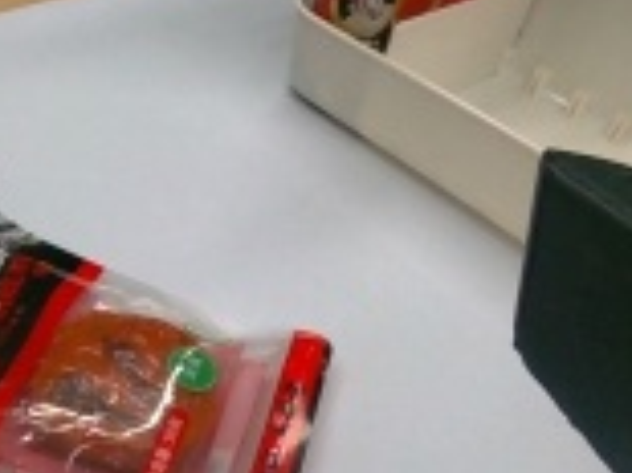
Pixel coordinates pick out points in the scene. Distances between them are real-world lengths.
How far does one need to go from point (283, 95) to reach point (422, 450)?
8.63 inches

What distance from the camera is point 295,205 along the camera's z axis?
1.302 ft

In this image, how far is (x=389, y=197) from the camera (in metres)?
0.42

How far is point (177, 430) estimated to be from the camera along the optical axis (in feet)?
0.87

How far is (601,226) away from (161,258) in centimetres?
27.1

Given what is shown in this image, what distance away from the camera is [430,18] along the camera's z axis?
45.3cm

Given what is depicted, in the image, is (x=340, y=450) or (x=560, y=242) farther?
(x=340, y=450)

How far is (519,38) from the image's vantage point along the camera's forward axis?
19.90 inches

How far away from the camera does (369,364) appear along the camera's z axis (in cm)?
33.4

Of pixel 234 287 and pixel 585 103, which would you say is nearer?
pixel 234 287

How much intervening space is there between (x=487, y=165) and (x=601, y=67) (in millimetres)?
132

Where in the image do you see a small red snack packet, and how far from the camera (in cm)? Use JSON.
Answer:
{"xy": [124, 405], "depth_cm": 26.8}

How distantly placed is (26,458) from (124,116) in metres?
0.20

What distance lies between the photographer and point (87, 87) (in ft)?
1.41

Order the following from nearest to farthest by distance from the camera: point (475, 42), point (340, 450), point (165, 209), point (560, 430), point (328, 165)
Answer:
1. point (340, 450)
2. point (560, 430)
3. point (165, 209)
4. point (328, 165)
5. point (475, 42)

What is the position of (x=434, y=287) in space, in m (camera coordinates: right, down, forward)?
(0.047, 0.021, 0.376)

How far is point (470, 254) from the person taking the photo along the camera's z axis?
1.309 ft

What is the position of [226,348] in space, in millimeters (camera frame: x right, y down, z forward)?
(-32, 39, 305)
